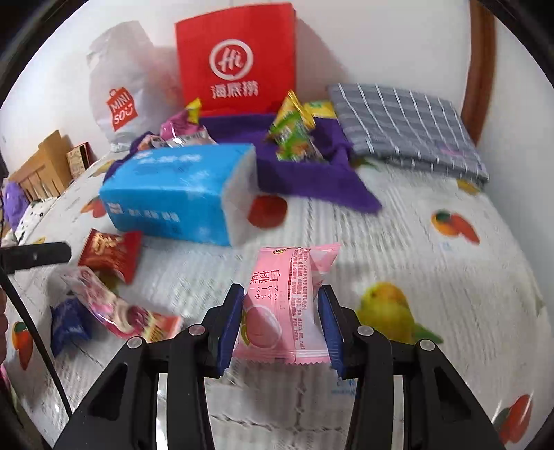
Q: How far away does the bed located at (x=433, y=277) sit from the point where this was shot? Roughly is fine.
A: roughly 6 inches
Q: For this image, determine the depth of pixel (x=258, y=82). Roughly is fine.
A: roughly 12 inches
Q: From where this photo was taken, how far away is the glossy pink snack packet located at (x=289, y=298)? Roughly is fine.
A: roughly 4 inches
Q: Can you tell me which is farther away, pixel (x=239, y=235) or the grey checked fabric pillow located at (x=405, y=121)?
A: the grey checked fabric pillow located at (x=405, y=121)
Q: Is the stiff red paper bag located at (x=239, y=59) in excess of 7 inches from the lens? Return a boolean.
A: true
Q: How far away from the viewer does pixel (x=242, y=250) sit? Roughly is fine.
A: roughly 7 inches
Q: Which has the lower depth value, pixel (x=434, y=204) or pixel (x=149, y=279)?
A: pixel (x=149, y=279)
